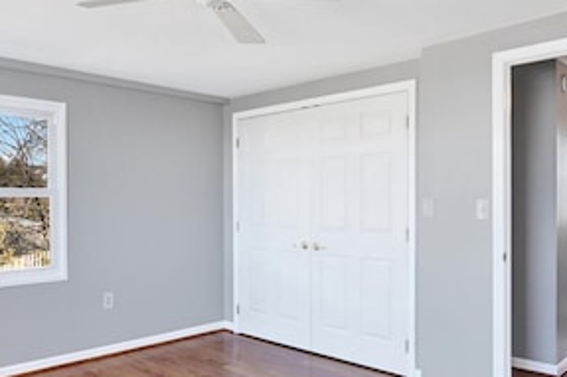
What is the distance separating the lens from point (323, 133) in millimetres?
4484

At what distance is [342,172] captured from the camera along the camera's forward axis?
4.33 m

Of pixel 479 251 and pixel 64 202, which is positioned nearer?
pixel 479 251

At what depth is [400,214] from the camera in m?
3.94

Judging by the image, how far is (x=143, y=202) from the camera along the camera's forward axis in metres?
4.68

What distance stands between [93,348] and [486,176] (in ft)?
10.7

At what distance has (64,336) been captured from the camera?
4.14 m

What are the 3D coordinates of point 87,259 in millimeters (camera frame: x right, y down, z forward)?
(-1581, 581, 4306)

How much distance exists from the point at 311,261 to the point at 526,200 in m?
1.78

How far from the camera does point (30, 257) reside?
4055 millimetres

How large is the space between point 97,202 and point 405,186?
97.3 inches

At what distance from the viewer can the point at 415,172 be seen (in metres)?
3.79

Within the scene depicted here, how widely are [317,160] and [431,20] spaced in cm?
172

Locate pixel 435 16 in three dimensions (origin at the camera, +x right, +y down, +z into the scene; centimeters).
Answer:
(84, -95, 298)

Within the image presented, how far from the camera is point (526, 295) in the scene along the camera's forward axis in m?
4.10

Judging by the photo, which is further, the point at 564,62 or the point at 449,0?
the point at 564,62

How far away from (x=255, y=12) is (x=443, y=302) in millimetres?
2139

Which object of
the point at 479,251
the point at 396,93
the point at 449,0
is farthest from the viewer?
the point at 396,93

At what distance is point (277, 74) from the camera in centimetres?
429

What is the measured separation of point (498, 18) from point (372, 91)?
4.04ft

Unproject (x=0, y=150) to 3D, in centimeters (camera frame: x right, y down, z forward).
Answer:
(-208, -27, 393)

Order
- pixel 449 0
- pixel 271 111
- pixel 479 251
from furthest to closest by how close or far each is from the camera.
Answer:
1. pixel 271 111
2. pixel 479 251
3. pixel 449 0

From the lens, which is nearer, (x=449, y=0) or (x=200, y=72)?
(x=449, y=0)
